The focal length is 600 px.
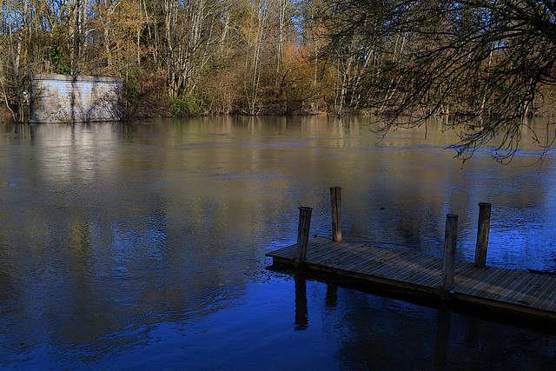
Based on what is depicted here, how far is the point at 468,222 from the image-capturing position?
428 inches

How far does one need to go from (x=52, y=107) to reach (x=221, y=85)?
1837 centimetres

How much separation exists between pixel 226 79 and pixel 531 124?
2494cm

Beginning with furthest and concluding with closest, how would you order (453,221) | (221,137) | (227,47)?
(227,47)
(221,137)
(453,221)

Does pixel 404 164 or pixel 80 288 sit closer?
pixel 80 288

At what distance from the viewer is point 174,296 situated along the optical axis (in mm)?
7020

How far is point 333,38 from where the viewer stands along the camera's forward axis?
9539mm

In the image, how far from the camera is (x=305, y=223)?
799 centimetres

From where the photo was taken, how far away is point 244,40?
57219 mm

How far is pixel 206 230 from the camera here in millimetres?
10086

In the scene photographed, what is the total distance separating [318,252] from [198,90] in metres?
44.0

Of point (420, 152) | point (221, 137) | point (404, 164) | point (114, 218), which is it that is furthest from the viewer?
point (221, 137)

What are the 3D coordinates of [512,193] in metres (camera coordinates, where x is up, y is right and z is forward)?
(-0.18, 5.37, 13.74)

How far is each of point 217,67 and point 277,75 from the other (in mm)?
7806

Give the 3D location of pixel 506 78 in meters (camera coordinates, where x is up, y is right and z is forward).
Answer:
(1.48, 3.17, 8.29)

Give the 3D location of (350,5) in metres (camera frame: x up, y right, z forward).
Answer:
(2.68, 1.08, 8.94)

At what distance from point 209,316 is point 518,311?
3361 millimetres

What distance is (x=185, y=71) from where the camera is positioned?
48.8 meters

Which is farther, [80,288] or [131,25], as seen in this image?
[131,25]

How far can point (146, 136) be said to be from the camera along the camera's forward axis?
28.5m

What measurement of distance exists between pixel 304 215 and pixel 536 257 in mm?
3533

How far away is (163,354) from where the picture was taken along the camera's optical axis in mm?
5594

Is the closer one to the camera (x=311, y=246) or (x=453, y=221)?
(x=453, y=221)
